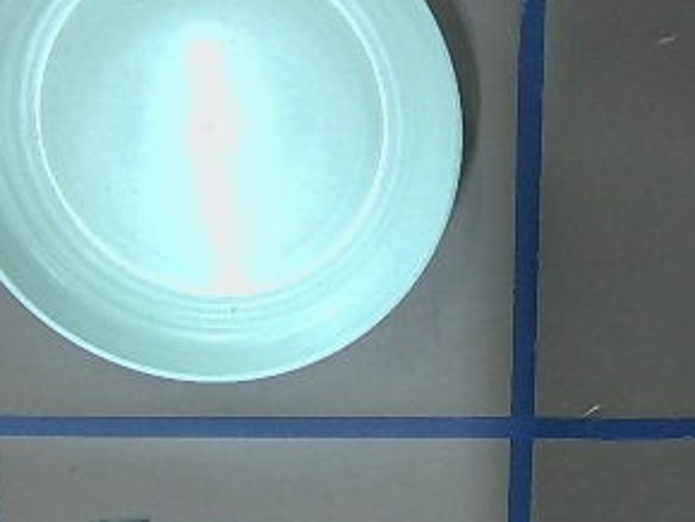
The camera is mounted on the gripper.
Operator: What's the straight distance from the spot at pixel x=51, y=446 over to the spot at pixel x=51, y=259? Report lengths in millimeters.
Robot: About 94 mm, straight-line.
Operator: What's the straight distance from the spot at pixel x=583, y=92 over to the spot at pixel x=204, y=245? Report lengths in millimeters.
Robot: About 163 mm, straight-line.
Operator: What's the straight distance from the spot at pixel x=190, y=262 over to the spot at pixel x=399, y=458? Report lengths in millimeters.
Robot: About 125 mm, straight-line.
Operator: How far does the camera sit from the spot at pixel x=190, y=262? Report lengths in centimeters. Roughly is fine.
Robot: I'd estimate 46 cm.
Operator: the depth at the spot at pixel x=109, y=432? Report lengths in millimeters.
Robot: The camera is 496 mm from the spot at pixel x=109, y=432.
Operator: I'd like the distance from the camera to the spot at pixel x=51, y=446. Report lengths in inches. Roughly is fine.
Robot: It's 20 in away.
